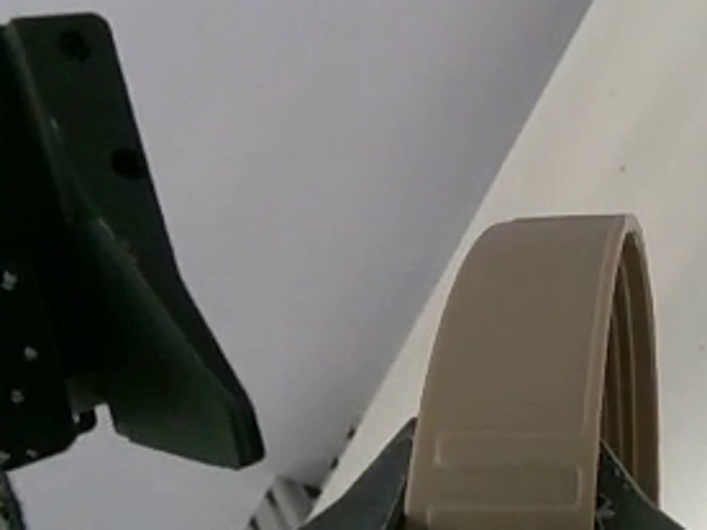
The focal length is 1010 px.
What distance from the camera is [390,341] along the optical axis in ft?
2.854

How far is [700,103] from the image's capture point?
58.9cm

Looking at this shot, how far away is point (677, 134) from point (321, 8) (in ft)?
0.929

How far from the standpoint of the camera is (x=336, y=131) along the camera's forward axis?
2.566 ft

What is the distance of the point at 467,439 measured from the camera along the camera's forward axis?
105mm

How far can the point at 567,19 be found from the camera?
80.3 cm

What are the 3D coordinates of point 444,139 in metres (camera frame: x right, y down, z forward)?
(0.074, -0.101, 0.811)

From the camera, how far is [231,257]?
796 millimetres

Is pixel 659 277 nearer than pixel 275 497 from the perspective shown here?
Yes

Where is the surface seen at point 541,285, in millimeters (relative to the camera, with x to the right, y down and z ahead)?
(22, 2, 117)

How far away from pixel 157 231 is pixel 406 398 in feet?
1.794

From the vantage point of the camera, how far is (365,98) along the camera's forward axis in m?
0.778

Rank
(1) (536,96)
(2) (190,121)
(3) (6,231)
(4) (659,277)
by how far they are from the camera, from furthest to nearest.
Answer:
(1) (536,96)
(2) (190,121)
(4) (659,277)
(3) (6,231)

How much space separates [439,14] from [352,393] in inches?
12.88

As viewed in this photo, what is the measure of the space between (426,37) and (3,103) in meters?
0.559

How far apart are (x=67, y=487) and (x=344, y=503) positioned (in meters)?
0.772

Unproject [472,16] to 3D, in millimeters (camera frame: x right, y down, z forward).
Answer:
(93, -192, 779)

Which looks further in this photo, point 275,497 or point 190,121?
point 275,497

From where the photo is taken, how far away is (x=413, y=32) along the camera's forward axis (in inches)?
30.32

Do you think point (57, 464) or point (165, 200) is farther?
point (57, 464)

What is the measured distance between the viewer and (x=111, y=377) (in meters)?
0.241

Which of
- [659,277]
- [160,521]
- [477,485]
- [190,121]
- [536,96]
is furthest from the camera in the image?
[160,521]

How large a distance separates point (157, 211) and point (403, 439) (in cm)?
11.4
